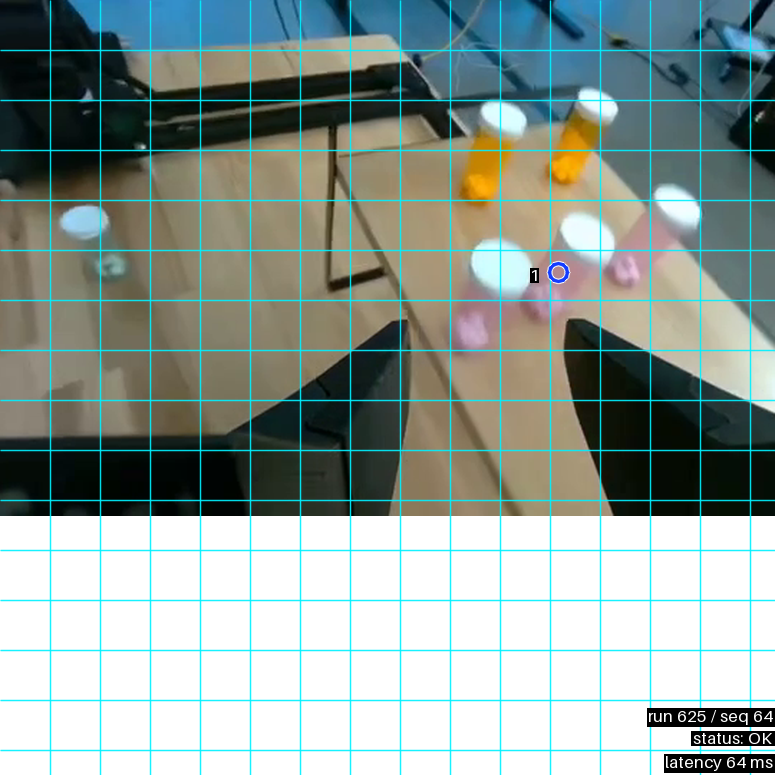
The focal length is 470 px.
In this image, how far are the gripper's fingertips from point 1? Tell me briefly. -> Around 12.6 cm, I'd say.
